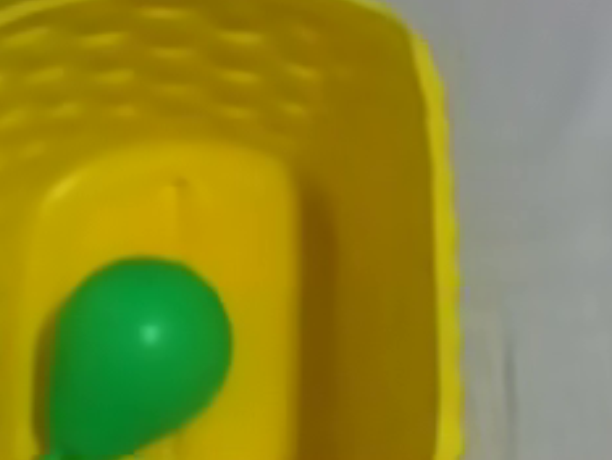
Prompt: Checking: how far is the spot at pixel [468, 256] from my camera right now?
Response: about 44 centimetres

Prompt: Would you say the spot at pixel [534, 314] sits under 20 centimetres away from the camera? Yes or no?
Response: no

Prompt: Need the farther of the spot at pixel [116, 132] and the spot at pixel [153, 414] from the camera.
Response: the spot at pixel [116, 132]

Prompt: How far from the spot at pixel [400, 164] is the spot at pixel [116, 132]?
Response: about 15 centimetres

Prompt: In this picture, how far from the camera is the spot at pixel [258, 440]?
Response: about 40 centimetres

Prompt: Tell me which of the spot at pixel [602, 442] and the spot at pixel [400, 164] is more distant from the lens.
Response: the spot at pixel [602, 442]

